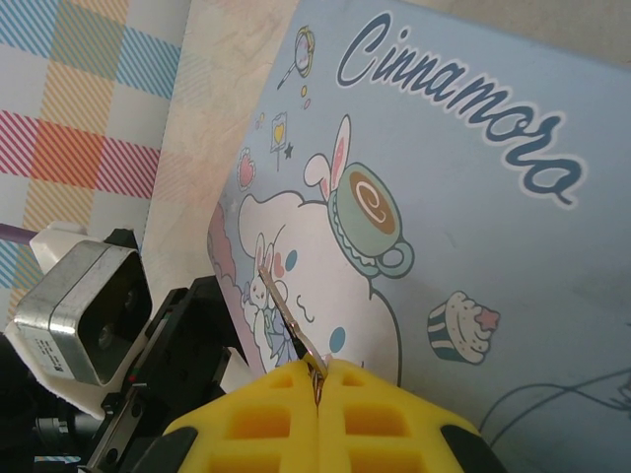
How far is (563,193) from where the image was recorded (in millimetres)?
67

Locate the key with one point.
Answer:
(291,320)

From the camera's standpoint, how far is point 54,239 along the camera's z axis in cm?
15.3

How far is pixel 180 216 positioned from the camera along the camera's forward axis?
47.9cm

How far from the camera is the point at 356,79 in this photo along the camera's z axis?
0.375ft

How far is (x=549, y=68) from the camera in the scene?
7.3 centimetres

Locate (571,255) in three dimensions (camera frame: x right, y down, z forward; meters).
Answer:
(0.044, 0.003, 0.064)

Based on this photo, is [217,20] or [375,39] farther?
[217,20]

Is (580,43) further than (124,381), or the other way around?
(124,381)

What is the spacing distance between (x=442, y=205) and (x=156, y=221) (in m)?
0.553

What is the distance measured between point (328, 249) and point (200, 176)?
0.360 m

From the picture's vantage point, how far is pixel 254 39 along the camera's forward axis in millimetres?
369

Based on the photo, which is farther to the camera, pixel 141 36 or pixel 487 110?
pixel 141 36

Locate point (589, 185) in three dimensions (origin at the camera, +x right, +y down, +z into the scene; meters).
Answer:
(0.046, -0.009, 0.064)

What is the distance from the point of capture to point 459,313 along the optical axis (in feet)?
0.257

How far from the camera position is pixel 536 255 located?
0.224 ft

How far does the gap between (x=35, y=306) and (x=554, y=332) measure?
0.146m

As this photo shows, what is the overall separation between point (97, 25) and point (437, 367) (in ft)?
2.306
